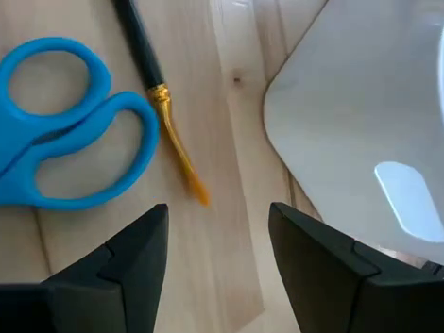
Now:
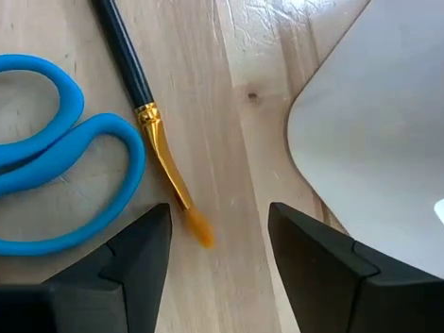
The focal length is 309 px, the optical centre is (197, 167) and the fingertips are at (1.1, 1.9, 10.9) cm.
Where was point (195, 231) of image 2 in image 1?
[196, 194]
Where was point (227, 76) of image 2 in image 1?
[217, 62]
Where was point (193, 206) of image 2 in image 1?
[195, 173]
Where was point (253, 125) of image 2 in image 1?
[237, 105]
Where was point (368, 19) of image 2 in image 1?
[327, 19]
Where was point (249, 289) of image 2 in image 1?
[235, 239]
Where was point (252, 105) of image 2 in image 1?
[236, 87]
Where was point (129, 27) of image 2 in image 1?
[142, 16]
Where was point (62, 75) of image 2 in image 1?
[92, 56]
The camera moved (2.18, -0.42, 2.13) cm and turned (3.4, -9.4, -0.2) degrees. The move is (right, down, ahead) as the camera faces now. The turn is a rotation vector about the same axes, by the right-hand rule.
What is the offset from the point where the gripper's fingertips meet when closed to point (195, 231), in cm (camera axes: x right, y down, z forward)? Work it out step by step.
Match in image 1: (196, 194)
Lens distortion: small
With the camera's turn undone = (196, 194) rotated by (-3.4, 9.4, 0.2) degrees = (247, 213)
Disparity in x = 247 - 195 = 52 px
Pixels from centre = 247 - 197 = 50 px
Depth = (focal length * move right - pixels from centre * move ahead) / disparity = (309 * 2.18 - 50 * 2.13) / 52 = (673.62 - 106.5) / 52 = 567.12 / 52 = 10.9 cm
Right of the camera = (x - centre x) * depth / focal length = (195 - 197) * 10.9 / 309 = -0.1 cm
Down from the camera = (y - centre y) * depth / focal length = (231 - 167) * 10.9 / 309 = 2.3 cm
Offset = (right, down, depth) - fingertips = (-0.1, 2.3, 10.9) - (1.1, 1.9, 10.9) = (-1.2, 0.4, 0.0) cm
Between the fingers? yes
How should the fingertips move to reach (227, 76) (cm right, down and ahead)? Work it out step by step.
Match in image 1: (217, 62)
Lens distortion: small
With the camera's turn undone = (217, 62) rotated by (-3.4, 9.4, 0.2) degrees = (268, 80)
Disparity in x = 268 - 227 = 41 px
Pixels from centre = 268 - 197 = 71 px
Depth = (focal length * move right - pixels from centre * move ahead) / disparity = (309 * 2.18 - 71 * 2.13) / 41 = (673.62 - 151.23) / 41 = 522.39 / 41 = 12.7 cm
Right of the camera = (x - centre x) * depth / focal length = (227 - 197) * 12.7 / 309 = 1.2 cm
Down from the camera = (y - centre y) * depth / focal length = (76 - 167) * 12.7 / 309 = -3.7 cm
Offset = (right, down, depth) - fingertips = (1.2, -3.7, 12.7) - (1.1, 1.9, 10.9) = (0.1, -5.6, 1.8) cm
Between the fingers? no
